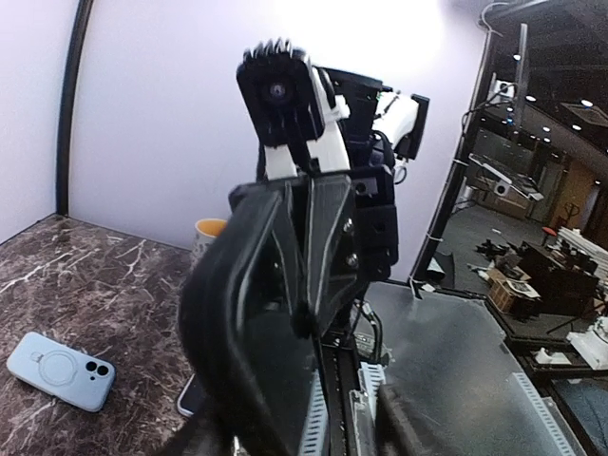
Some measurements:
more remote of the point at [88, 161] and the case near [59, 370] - The point at [88, 161].
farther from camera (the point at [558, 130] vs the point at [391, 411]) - The point at [558, 130].
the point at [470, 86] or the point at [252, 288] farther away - The point at [470, 86].
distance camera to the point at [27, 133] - 56.6 centimetres.
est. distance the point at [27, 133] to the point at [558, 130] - 637.7 centimetres.
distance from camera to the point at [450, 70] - 64.3 centimetres.
